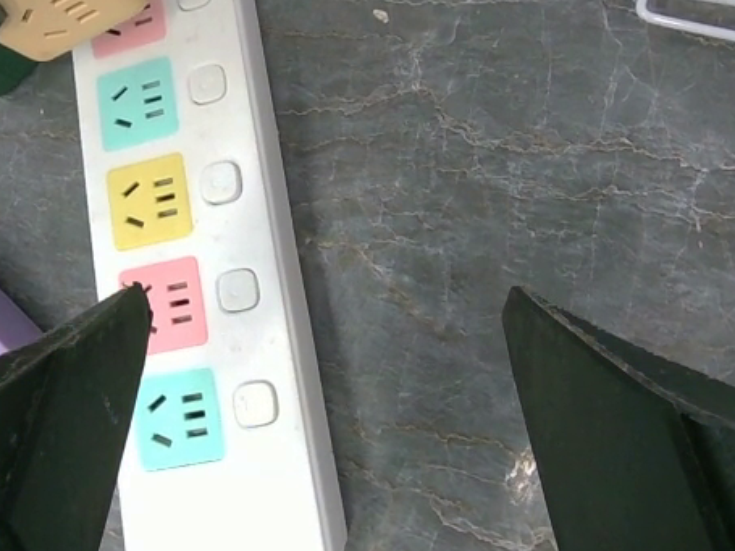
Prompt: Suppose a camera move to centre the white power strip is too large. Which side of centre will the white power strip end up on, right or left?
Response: right

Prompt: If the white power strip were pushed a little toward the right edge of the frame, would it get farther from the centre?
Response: no

